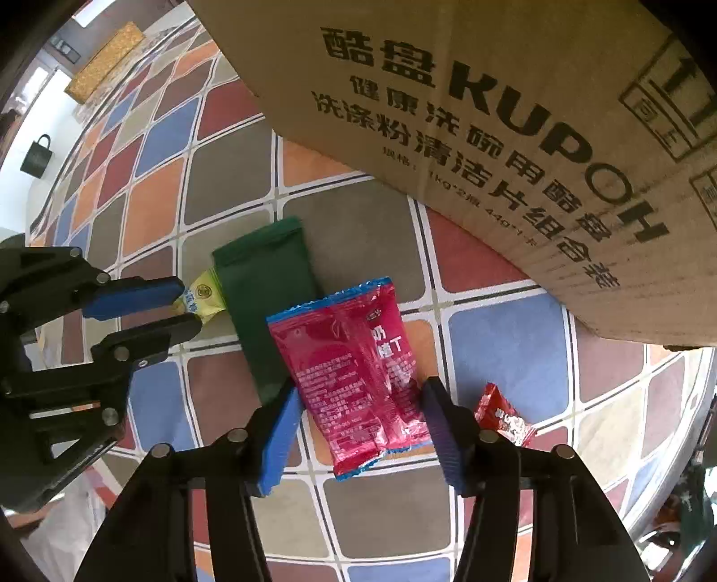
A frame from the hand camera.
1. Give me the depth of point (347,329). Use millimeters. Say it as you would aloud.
One hundred eight millimetres.
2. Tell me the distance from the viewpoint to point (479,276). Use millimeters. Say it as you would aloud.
One hundred twenty-seven millimetres.
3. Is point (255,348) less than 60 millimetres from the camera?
No.
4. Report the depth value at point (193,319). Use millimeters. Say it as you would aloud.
One hundred seventeen millimetres.
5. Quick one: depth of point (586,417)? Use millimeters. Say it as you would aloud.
One hundred thirteen millimetres.
